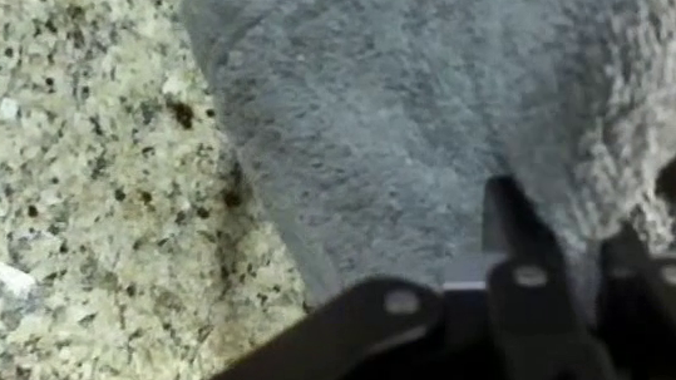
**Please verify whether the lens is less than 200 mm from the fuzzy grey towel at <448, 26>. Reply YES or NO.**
YES

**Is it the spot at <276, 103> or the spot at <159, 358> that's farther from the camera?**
the spot at <159, 358>

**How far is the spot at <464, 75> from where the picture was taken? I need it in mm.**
about 156 mm

